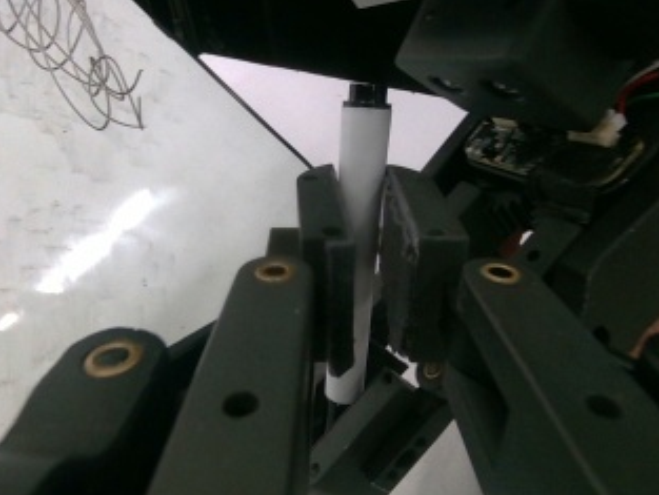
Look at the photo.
Input: More than 20 cm between the camera and point (327, 102)?
Output: yes
Input: Please tell me the depth of point (41, 121) as seen from the camera. Tell me briefly.
Output: That's 20.0 cm.
Input: Given 20 cm, is the white marker at (363, 196) nearer the camera than that?
Output: yes
Input: quick check: point (158, 382) or point (220, 215) closer to cam? Tell me briefly.
Output: That's point (158, 382).
Input: the depth at point (144, 41)? Tell me briefly.
Output: About 24.4 cm from the camera.
